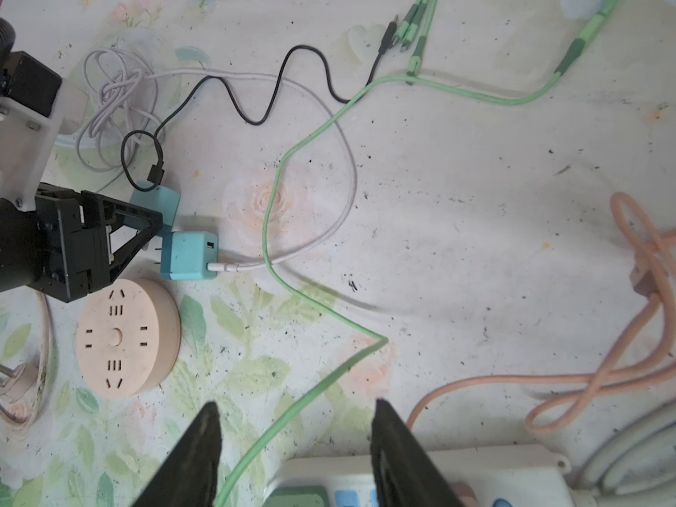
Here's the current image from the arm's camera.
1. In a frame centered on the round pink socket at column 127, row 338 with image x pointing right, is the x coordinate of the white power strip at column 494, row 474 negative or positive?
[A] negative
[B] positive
[B]
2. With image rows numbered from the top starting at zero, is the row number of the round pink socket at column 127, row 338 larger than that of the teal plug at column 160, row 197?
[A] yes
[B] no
[A]
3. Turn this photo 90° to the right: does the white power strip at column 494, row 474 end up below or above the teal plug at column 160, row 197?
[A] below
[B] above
[A]
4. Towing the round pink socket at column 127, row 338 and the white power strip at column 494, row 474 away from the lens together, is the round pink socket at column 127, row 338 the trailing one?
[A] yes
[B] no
[B]
